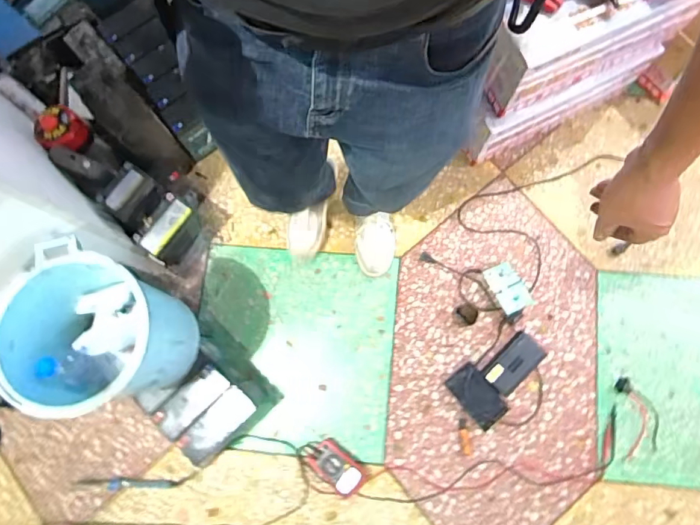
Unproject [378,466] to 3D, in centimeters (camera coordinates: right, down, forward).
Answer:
(7.1, 50.3, 116.5)

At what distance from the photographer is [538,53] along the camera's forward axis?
91.0 cm

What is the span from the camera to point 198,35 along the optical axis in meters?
0.481

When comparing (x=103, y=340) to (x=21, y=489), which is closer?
(x=103, y=340)

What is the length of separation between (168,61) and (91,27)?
0.783ft

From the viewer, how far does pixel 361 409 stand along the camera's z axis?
119.0 cm

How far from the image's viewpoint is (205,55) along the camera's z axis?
49.1 cm

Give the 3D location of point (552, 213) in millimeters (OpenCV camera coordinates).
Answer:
(542, -131, 1264)

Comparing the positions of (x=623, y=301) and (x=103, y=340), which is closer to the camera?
(x=103, y=340)

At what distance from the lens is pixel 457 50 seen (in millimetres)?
460

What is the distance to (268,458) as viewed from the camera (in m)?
1.189

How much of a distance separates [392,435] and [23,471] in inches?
37.69

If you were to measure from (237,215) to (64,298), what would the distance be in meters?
0.488

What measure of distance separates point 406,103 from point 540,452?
100.0 centimetres

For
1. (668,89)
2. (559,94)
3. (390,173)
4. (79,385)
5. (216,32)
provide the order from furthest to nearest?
(668,89) > (559,94) > (79,385) > (390,173) > (216,32)

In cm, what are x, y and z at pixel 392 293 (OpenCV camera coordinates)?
(11.0, 8.1, 123.0)

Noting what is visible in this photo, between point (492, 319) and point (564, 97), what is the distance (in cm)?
56.8

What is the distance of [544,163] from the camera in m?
1.283

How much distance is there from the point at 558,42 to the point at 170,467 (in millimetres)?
1291

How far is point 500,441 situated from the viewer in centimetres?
116.3

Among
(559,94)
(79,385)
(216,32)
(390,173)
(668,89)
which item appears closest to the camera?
(216,32)

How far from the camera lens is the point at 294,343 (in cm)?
121.5

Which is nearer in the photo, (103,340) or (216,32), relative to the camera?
(216,32)
